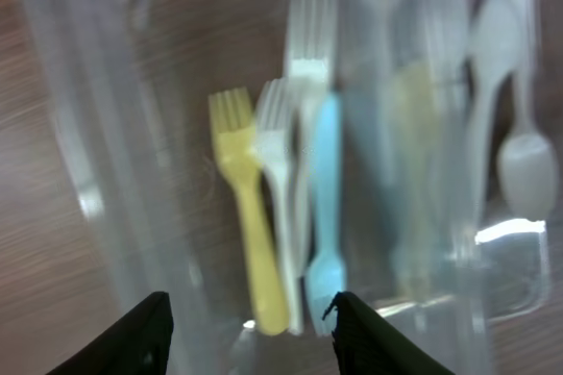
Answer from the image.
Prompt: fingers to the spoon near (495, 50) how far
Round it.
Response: 9 inches

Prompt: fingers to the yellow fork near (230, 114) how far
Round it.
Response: 5 inches

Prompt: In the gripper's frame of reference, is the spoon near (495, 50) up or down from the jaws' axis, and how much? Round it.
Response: up 2 inches

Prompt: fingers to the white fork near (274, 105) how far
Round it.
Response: 6 inches

